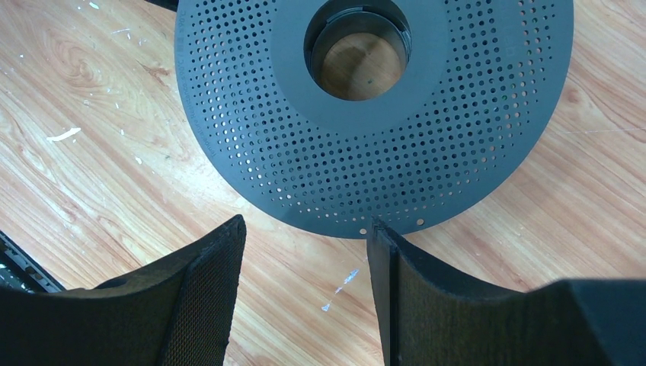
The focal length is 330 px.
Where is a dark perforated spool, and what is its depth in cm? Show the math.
Location: (398, 156)
Edge pixels: (189, 118), (548, 118)
Span in the image = 548 - 189 = 359 px
Real span ~ 18.3 cm
Depth = focal length * real span / span in the image = 330 * 18.3 / 359 = 16.8 cm
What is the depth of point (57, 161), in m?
0.275
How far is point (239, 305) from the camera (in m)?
0.262
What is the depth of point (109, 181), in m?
0.270
